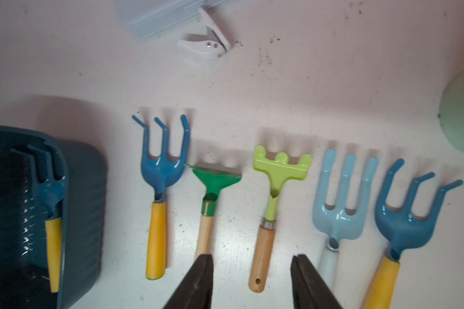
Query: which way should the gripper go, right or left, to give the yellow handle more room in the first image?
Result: left
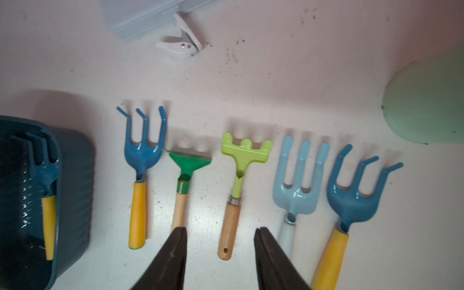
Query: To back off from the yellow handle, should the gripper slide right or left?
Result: left
